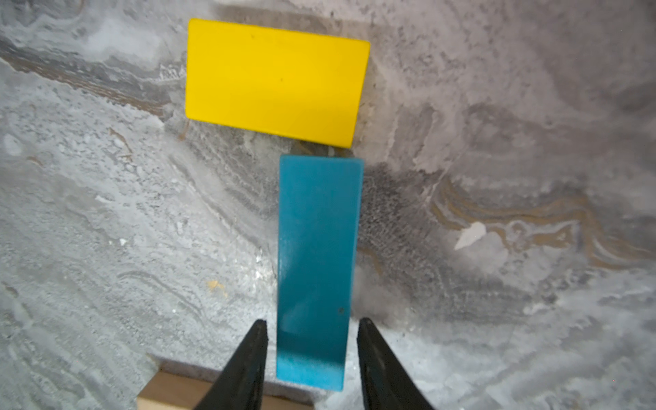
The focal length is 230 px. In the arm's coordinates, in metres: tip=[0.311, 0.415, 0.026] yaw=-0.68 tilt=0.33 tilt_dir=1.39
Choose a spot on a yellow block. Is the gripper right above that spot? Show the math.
Yellow block: pixel (276, 82)
Going straight down, the gripper lands at: (316, 333)
Gap right in the picture ≈ -0.013 m
Gap up in the picture ≈ 0.089 m
Picture right, in the arm's axes = (cos(yaw), sin(yaw)) = (cos(-0.68), sin(-0.68)) = (0.778, -0.629)
Picture up, in the arm's axes = (-sin(yaw), cos(yaw)) = (0.629, 0.778)
Move = gap right * picture right + gap up * picture up = -0.013 * (0.778, -0.629) + 0.089 * (0.629, 0.778) = (0.046, 0.077) m
Goal = tip + move = (0.311, 0.415) + (0.046, 0.077) = (0.357, 0.492) m
Length of the move = sqrt(0.046^2 + 0.077^2) = 0.090 m
Lined up (within 0.02 m)? 0.090 >= 0.02, so no
